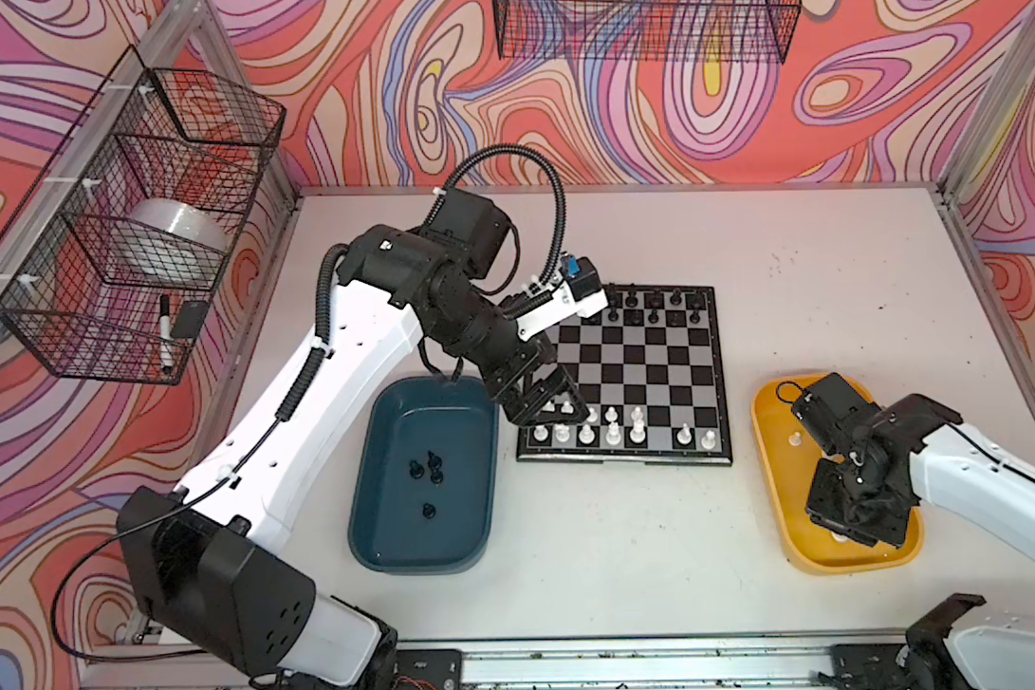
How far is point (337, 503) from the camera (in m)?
0.82
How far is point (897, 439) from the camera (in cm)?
59.8
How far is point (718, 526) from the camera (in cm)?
86.8
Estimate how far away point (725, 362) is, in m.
1.01
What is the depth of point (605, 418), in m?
0.94
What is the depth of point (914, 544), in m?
0.79
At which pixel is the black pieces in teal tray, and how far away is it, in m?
(433, 470), 0.890 m
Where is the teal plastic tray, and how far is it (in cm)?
(422, 498), 88.7 cm
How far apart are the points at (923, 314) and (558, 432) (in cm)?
59.5
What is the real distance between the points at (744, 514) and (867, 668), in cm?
20.3
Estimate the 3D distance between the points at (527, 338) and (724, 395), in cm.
42.8
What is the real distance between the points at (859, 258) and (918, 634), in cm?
60.5
